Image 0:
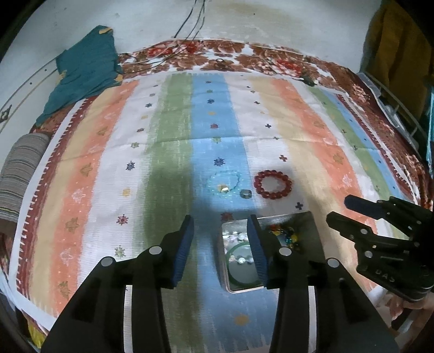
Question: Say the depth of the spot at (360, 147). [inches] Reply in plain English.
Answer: The distance from the camera to the spot at (360, 147) is 17 inches.

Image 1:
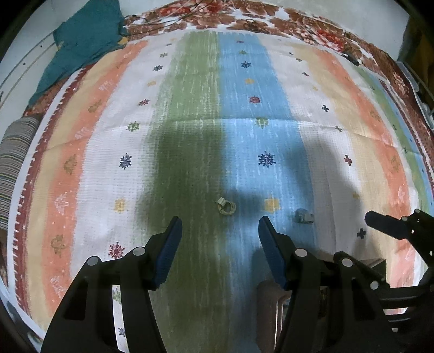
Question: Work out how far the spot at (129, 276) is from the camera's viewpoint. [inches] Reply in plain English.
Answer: The distance between the lens and the spot at (129, 276) is 2 inches.

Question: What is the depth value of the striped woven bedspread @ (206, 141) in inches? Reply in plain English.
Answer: The z-distance from the camera to the striped woven bedspread @ (206, 141) is 8 inches.

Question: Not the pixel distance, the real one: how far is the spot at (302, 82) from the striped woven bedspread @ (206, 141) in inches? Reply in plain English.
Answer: The real-world distance between the spot at (302, 82) and the striped woven bedspread @ (206, 141) is approximately 10 inches.

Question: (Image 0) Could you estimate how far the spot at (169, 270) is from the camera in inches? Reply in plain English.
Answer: In camera coordinates, the spot at (169, 270) has a depth of 3 inches.

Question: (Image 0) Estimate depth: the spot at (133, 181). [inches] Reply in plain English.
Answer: The range from the camera to the spot at (133, 181) is 12 inches.

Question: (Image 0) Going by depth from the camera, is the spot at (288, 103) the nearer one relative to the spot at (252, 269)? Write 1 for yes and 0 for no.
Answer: 0

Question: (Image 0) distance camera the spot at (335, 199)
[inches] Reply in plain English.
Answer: From where the picture was taken, the spot at (335, 199) is about 12 inches away.

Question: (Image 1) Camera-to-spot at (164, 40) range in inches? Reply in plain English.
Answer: Looking through the camera, the spot at (164, 40) is about 13 inches away.

